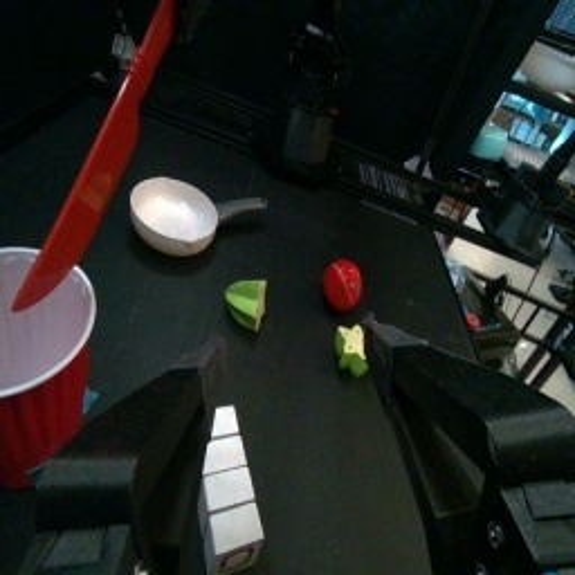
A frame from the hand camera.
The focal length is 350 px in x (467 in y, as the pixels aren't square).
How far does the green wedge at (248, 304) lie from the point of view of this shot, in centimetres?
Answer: 43.0 centimetres
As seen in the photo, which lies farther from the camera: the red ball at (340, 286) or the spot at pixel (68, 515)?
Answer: the red ball at (340, 286)
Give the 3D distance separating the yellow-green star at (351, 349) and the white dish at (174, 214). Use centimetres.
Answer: 30.7 centimetres
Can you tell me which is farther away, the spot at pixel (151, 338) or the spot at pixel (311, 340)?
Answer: the spot at pixel (311, 340)
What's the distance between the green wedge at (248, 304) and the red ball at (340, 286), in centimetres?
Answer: 13.6 centimetres
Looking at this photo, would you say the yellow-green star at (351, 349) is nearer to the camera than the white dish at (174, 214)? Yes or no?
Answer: yes
